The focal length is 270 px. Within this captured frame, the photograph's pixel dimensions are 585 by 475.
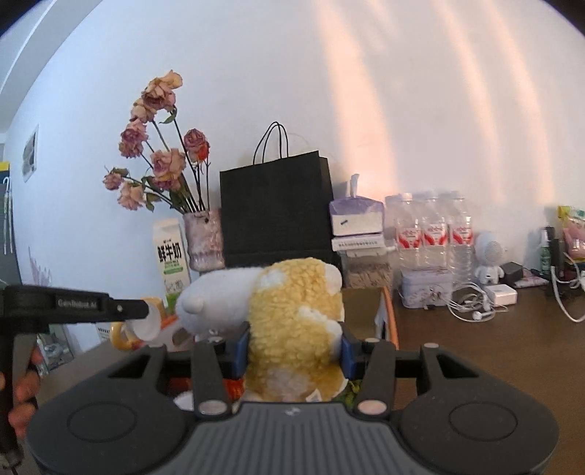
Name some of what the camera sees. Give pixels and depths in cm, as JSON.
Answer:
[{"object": "dark brown wooden table", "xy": [475, 339], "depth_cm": 33.6}]

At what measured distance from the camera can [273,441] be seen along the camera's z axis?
46 mm

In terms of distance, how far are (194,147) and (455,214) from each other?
0.60m

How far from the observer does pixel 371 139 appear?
58.5cm

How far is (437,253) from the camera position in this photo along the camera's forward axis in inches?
21.62

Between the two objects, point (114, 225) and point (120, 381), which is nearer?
point (120, 381)

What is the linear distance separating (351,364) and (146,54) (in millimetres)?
1224

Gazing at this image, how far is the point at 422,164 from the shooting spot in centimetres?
56.1

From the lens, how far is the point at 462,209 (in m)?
0.52

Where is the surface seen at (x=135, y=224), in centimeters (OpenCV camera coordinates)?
(-57.6, -14.2, 86.9)

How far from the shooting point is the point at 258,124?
658 mm

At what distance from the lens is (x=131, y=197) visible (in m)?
0.56

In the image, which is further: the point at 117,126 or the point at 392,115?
the point at 117,126

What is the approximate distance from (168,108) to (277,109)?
300mm

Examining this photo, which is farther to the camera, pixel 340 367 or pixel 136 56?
pixel 136 56

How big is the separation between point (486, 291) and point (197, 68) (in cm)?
100.6

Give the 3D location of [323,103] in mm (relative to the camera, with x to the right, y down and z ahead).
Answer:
(76, -402, 596)

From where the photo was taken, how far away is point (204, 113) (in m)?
0.70
